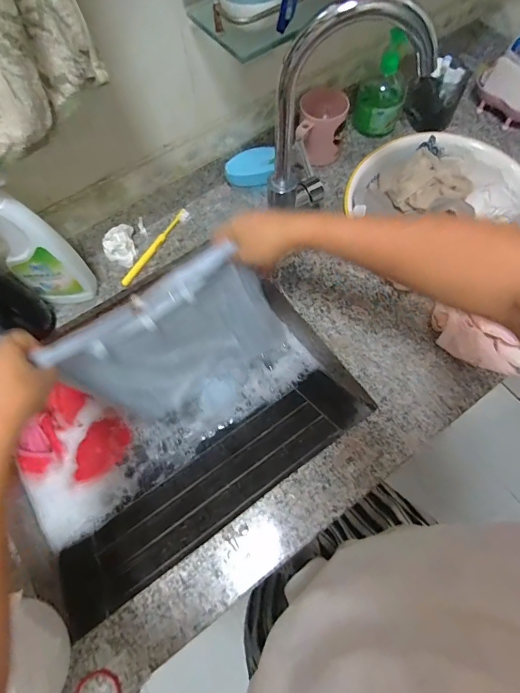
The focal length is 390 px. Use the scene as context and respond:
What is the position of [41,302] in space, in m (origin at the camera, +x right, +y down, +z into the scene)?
(-0.331, -0.066, 0.585)

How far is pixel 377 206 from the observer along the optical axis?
658mm

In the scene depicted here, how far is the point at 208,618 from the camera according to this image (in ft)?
1.475

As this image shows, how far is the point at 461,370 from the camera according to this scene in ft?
1.838

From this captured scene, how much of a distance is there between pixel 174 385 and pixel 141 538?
224 millimetres

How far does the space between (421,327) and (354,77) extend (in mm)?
460

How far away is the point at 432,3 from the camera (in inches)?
30.02

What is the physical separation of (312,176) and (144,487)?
1.818 ft

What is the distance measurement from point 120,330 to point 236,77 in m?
0.434

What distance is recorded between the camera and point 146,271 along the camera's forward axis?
64.9cm

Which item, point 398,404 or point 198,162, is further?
point 198,162

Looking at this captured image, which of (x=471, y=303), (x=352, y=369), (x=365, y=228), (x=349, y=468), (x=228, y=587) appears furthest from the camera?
(x=352, y=369)

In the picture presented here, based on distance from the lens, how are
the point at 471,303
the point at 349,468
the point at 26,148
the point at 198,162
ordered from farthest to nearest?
1. the point at 198,162
2. the point at 349,468
3. the point at 26,148
4. the point at 471,303

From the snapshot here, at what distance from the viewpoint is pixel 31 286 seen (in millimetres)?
577

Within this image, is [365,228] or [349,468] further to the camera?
[349,468]

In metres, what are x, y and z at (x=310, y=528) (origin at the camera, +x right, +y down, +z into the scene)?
(0.064, 0.231, 0.488)

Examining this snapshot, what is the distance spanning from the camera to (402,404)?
0.544 m

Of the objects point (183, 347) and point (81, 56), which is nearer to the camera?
point (81, 56)

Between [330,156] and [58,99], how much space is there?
1.540 feet

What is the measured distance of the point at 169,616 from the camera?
17.81 inches

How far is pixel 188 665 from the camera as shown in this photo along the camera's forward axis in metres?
0.782

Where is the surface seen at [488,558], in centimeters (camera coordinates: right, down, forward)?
(15.1, 14.0, 25.4)

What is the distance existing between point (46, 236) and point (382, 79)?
61.9 centimetres
